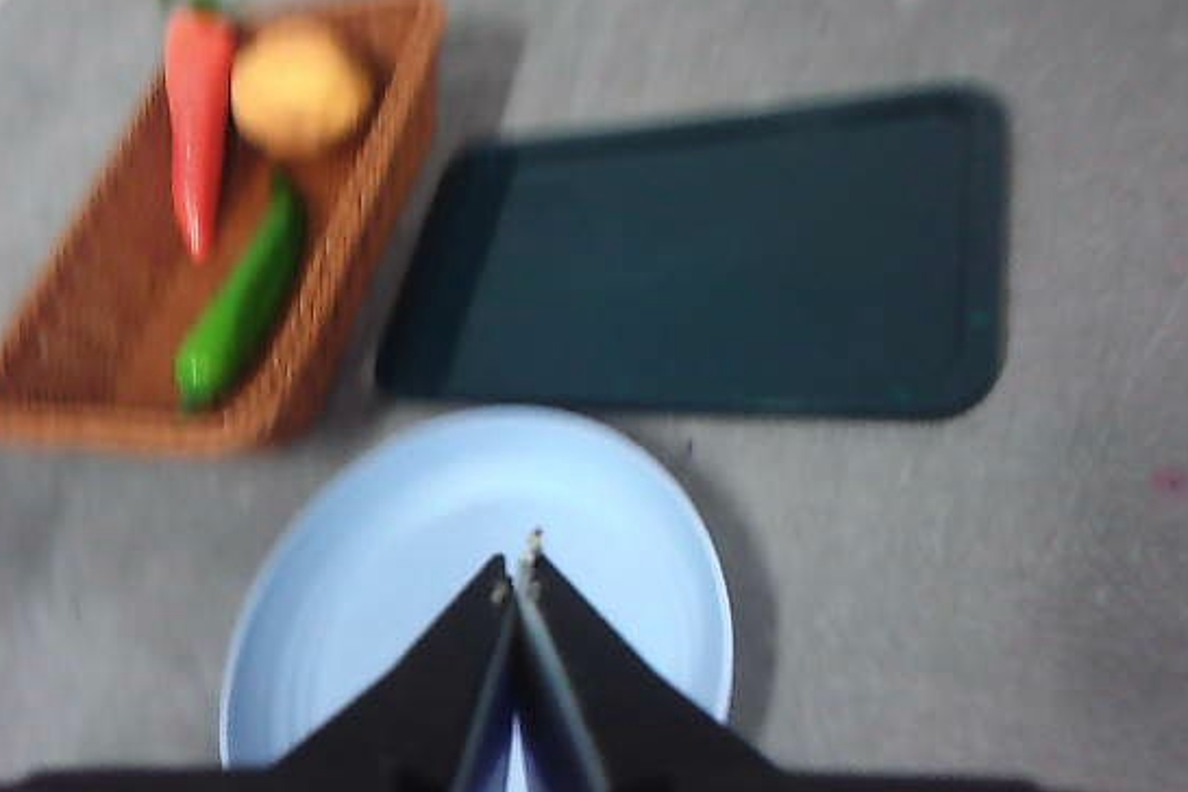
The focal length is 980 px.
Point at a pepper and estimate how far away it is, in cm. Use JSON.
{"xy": [223, 344], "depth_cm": 47.1}
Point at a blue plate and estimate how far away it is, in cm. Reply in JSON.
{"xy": [392, 540], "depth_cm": 41.9}
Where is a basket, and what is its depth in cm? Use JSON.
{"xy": [77, 373], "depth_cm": 51.9}
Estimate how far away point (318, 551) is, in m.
0.41
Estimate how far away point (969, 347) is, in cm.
35.6
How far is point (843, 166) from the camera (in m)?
0.42
